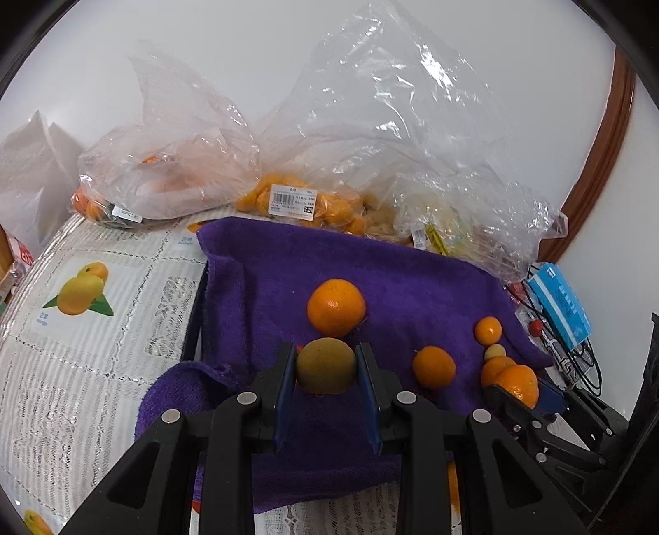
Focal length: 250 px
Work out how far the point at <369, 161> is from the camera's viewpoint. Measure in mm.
Around 240 mm.
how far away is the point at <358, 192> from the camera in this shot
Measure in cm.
The depth is 29 cm.
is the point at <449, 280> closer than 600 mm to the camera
Yes
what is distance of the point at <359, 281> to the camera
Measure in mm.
The camera is 249 mm from the point at <359, 281>.
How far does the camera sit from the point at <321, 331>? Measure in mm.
Maybe 181 mm.
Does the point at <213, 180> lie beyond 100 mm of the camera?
Yes
